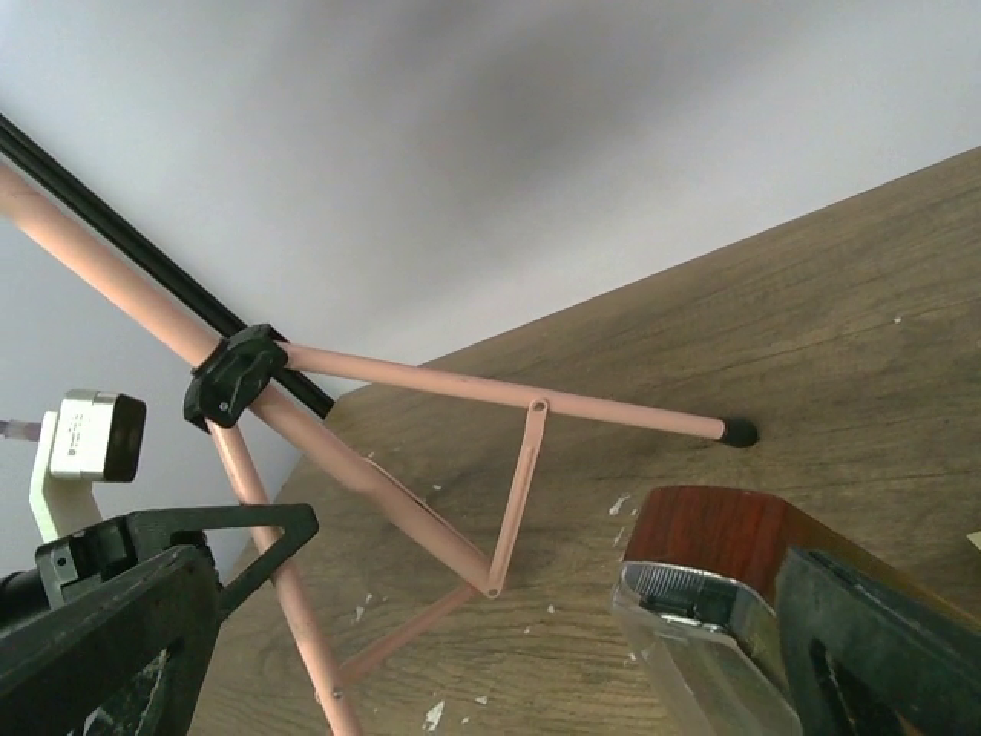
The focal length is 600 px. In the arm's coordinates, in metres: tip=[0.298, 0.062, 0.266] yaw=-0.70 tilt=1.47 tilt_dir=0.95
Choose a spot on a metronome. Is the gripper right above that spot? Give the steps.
Metronome: at (713, 560)
Going straight down, the gripper lands: below the image
Gap right in the image ≈ 0.020 m
Gap up in the image ≈ 0.032 m
Image right, in the arm's axes = (cos(yaw), sin(yaw)) = (cos(-0.70), sin(-0.70)) = (0.765, -0.644)
Image up, in the arm's axes = (-sin(yaw), cos(yaw)) = (0.644, 0.765)
Move = gap right × image right + gap up × image up = 0.020 × (0.765, -0.644) + 0.032 × (0.644, 0.765) = (0.036, 0.012) m
Target = tip + move = (0.298, 0.062) + (0.036, 0.012) = (0.334, 0.074) m
Length of the move = √(0.036² + 0.012²) = 0.038 m
Lined up (within 0.02 m)? 0.038 ≥ 0.02, so no
